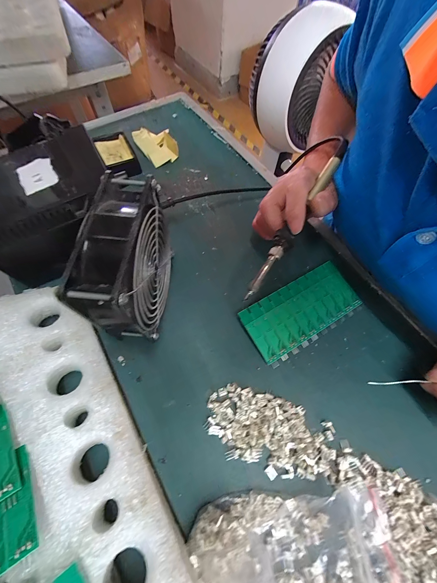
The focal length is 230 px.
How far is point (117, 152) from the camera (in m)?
0.340
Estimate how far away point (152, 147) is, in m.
0.361
